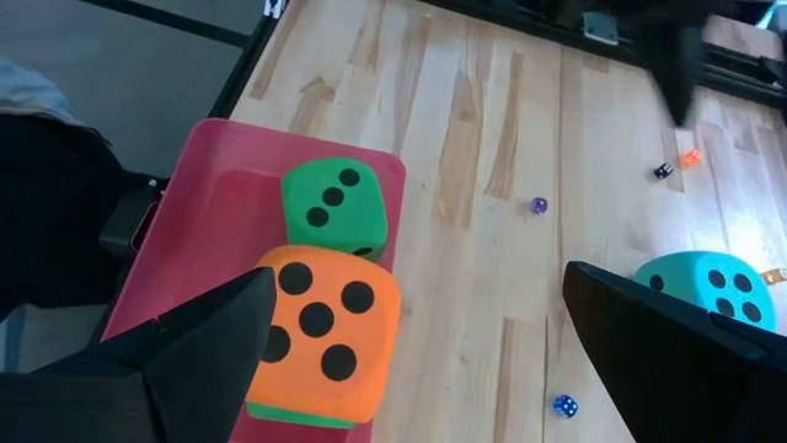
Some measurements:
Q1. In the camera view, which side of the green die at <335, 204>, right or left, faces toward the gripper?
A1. right

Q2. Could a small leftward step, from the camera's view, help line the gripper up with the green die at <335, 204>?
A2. yes

